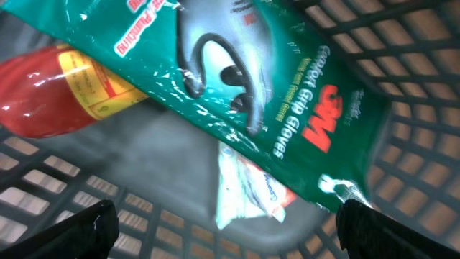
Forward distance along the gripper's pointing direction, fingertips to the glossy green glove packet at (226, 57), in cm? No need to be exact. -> 10
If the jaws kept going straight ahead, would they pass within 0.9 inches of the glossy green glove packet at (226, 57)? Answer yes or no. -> No.
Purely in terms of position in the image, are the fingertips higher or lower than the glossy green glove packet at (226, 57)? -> Lower.
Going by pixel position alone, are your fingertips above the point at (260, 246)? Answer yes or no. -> Yes.
